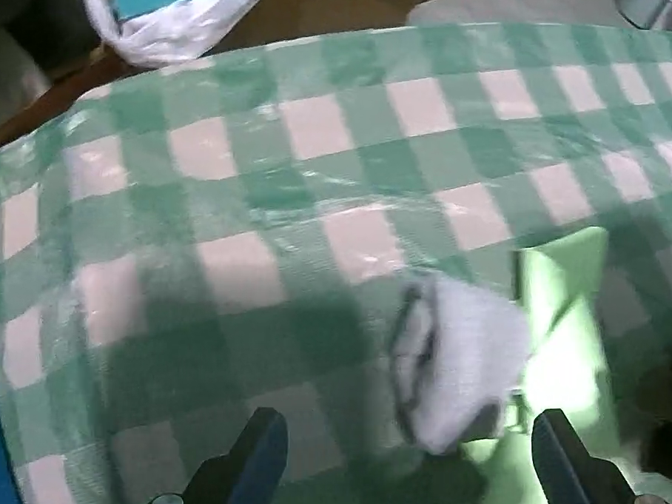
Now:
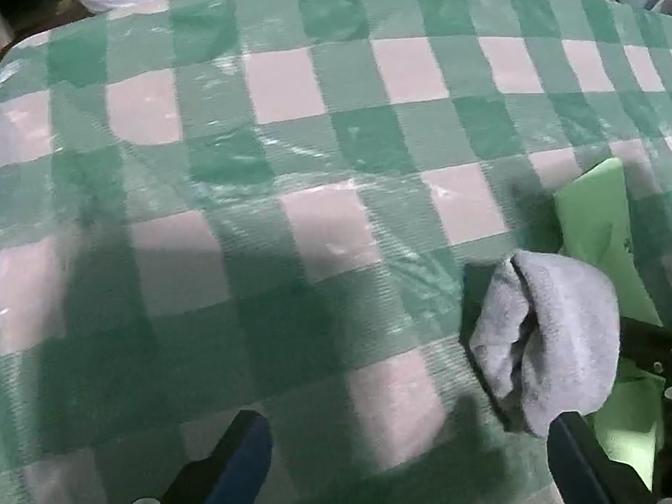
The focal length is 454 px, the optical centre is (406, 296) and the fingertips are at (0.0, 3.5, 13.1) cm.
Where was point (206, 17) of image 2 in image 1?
[246, 71]
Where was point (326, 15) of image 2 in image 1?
[346, 65]
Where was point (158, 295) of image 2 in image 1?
[228, 298]
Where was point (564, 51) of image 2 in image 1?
[555, 77]
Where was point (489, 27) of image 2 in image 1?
[487, 63]
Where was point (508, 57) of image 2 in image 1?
[506, 88]
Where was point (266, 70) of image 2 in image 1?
[301, 115]
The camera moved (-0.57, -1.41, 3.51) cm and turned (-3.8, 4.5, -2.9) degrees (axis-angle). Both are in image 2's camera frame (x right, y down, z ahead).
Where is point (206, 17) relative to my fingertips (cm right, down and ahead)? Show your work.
Match in image 1: (246, 71)
Lens distortion: too large to triangulate
Estimated depth ≈ 15.4 cm
Right of the camera ≈ -8.6 cm
Down from the camera ≈ -12.0 cm
From the fingertips = (right, down, depth) - fingertips = (-8.6, -12.0, 15.4) - (0.0, 3.5, 13.1) = (-8.6, -15.5, 2.3) cm
Between the fingers? no
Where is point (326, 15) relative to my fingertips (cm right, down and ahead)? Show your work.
Match in image 1: (346, 65)
Lens distortion: too large to triangulate
Estimated depth ≈ 17.4 cm
Right of the camera ≈ -3.6 cm
Down from the camera ≈ -12.6 cm
From the fingertips = (right, down, depth) - fingertips = (-3.6, -12.6, 17.4) - (0.0, 3.5, 13.1) = (-3.6, -16.1, 4.3) cm
Between the fingers? no
